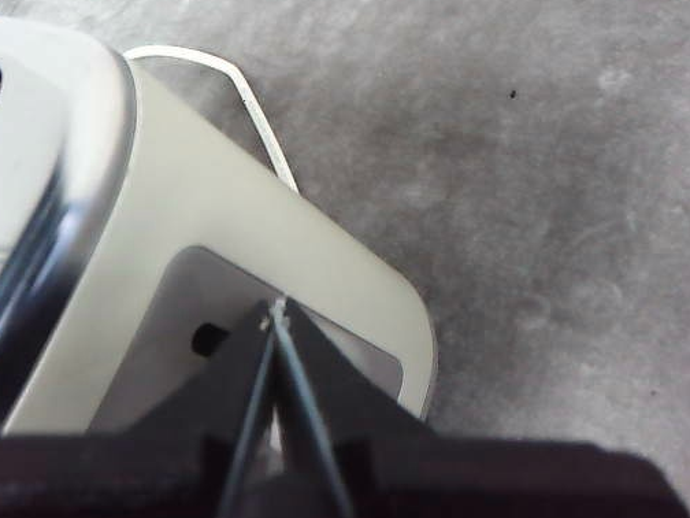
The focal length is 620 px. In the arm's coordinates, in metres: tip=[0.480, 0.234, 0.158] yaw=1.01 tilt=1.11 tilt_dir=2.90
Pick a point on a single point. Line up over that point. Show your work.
Single point: at (274, 317)
Going straight down, the gripper lands at: (485, 484)
Gap right in the image ≈ 0.002 m
Gap up in the image ≈ 0.002 m
Image right, in the arm's axes = (cos(yaw), sin(yaw)) = (cos(1.01), sin(1.01)) = (0.532, 0.847)
Image up, in the arm's axes = (-sin(yaw), cos(yaw)) = (-0.847, 0.532)
Move = gap right × image right + gap up × image up = 0.002 × (0.532, 0.847) + 0.002 × (-0.847, 0.532) = (-0.001, 0.003) m
Goal = tip + move = (0.480, 0.234) + (-0.001, 0.003) = (0.479, 0.237) m
Length of the move = √((-0.001)² + 0.003²) = 0.003 m
Lined up to begin with (within 0.02 m)? 0.003 < 0.02, so yes
